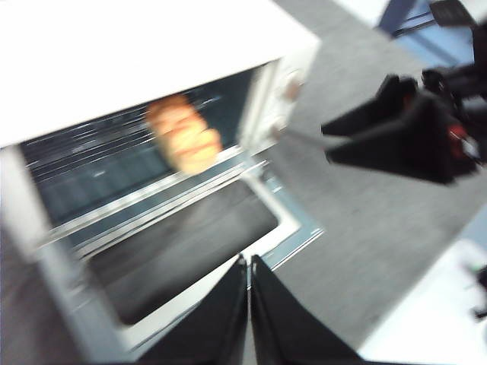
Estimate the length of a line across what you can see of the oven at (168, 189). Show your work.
True size: about 36.2 cm
Endpoints: (41, 269), (290, 114)
Size in pixels = sqrt((290 - 41)^2 + (269 - 114)^2) = 293 px
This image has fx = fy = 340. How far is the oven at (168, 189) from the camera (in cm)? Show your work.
Distance = focal length * true size / size in pixels = 340 * 36.2 / 293 = 42.0 cm
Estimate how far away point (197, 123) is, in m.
0.409
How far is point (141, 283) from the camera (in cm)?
40.0
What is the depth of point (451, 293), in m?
0.489
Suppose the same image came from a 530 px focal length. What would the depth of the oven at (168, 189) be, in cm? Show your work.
Distance = focal length * true size / size in pixels = 530 * 36.2 / 293 = 65.5 cm
